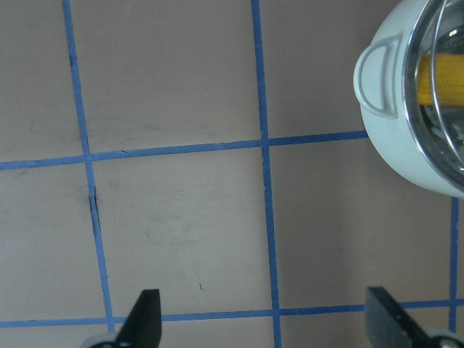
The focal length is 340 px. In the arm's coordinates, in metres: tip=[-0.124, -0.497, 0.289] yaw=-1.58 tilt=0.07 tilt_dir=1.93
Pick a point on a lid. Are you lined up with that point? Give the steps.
Lid: pixel (433, 61)
Where the gripper would land: (257, 190)
Error right in the image ≈ 0.164 m
Error up in the image ≈ 0.142 m
Image right, in the arm's axes = (cos(yaw), sin(yaw)) = (cos(-1.58), sin(-1.58)) = (-0.009, -1.000)
Image up, in the arm's axes = (-sin(yaw), cos(yaw)) = (1.000, -0.009)
Move = error right · image right + error up · image up = 0.164 · (-0.009, -1.000) + 0.142 · (1.000, -0.009) = (0.141, -0.165) m
Goal = tip + move = (-0.124, -0.497) + (0.141, -0.165) = (0.017, -0.662) m
Length of the move = √(0.141² + (-0.165)²) = 0.217 m
Lined up (within 0.02 m)? 0.217 ≥ 0.02, so no
